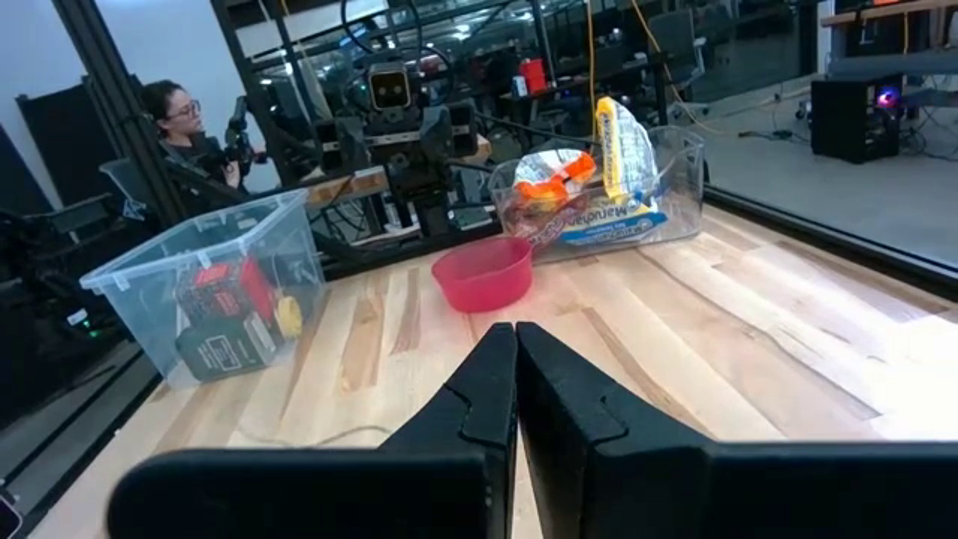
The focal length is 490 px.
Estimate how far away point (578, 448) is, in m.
0.063
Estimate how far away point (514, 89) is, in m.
4.174
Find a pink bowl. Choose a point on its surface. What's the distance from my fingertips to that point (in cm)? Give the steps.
Where the fingertips would meet: pixel (525, 351), depth ≈ 10.9 cm
Pink bowl: pixel (500, 277), depth ≈ 51.2 cm
Forward = object depth − fingertip depth = 51.2 − 10.9 = 40.3 cm
Right of the fingertips ≈ 1.3 cm
Down from the fingertips ≈ -0.9 cm
Distance = √(forward² + right² + down²) = √(40.3² + 1.3² + (-0.9)²) = 40.3 cm
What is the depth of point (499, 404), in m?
0.069
